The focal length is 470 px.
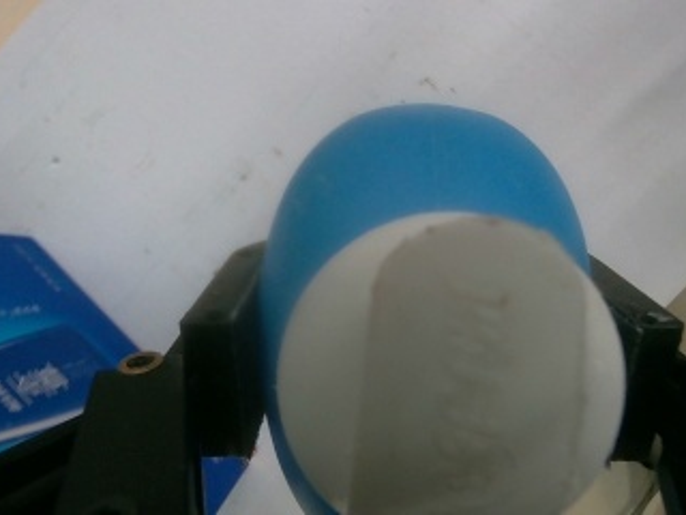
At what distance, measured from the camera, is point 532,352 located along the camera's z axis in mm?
60

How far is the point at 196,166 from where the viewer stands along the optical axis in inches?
14.17

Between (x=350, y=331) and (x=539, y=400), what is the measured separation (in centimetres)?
2.7

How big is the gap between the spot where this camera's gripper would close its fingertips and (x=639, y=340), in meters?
0.053

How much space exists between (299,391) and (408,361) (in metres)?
0.016

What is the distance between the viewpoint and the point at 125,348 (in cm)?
35.1

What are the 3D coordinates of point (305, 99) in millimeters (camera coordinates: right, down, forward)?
(-28, -119, 352)

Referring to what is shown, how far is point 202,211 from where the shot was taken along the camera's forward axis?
1.180ft

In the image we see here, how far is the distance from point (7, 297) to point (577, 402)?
1.111ft

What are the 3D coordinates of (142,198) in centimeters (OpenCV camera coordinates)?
(-15.4, -4.5, 36.4)

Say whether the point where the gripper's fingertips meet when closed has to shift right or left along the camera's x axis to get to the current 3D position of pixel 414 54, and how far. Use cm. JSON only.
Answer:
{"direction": "right", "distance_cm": 3.9}

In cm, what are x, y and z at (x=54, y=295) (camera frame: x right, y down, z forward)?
(-20.4, 2.7, 33.7)

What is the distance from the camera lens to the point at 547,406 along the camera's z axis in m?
0.060

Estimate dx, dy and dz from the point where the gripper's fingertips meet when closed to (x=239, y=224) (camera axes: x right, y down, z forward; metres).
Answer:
(-0.093, -0.033, 0.244)

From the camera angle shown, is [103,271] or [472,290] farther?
[103,271]

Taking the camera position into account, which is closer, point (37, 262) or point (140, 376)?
point (140, 376)

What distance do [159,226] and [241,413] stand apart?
31.5 cm

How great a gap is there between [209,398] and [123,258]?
0.325 metres

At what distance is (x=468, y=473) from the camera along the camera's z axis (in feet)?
0.199

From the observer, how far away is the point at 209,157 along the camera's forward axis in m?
0.359

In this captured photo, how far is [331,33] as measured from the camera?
1.146 ft

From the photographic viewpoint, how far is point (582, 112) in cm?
33.4

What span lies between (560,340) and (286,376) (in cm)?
3.7

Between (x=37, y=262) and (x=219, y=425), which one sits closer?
(x=219, y=425)

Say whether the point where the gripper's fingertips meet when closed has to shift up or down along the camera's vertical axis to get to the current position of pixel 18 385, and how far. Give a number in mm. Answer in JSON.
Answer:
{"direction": "down", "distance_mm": 59}
